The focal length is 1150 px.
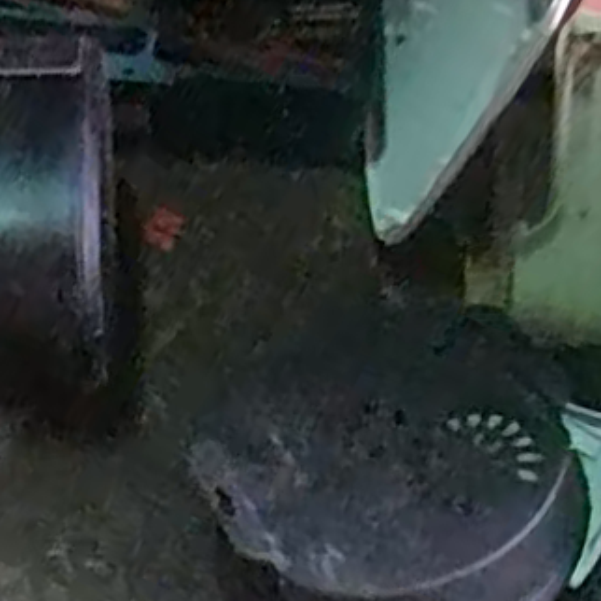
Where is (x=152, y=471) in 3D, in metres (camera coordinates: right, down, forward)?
(-0.075, 0.087, 0.576)

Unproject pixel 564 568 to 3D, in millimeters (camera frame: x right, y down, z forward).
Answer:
(111, 112, 473)

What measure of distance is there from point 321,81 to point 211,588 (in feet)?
1.069

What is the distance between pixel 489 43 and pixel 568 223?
0.536 ft

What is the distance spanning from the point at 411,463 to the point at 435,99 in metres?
0.288

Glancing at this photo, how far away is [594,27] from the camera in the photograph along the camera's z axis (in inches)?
21.24

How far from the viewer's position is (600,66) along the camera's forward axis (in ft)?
1.788

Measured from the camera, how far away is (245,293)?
2.182 ft

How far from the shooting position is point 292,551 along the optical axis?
0.454 m

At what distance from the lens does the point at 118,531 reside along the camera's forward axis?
0.577 meters

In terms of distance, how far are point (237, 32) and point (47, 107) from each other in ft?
0.654

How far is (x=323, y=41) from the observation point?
2.358 feet

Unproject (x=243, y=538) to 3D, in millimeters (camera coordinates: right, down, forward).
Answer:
(-23, 96, 459)

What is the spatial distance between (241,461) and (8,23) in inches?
14.26

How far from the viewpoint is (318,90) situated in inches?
28.42

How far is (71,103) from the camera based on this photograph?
553 millimetres

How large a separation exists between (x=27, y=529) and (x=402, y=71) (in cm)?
36.6

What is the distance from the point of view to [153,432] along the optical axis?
0.576 meters
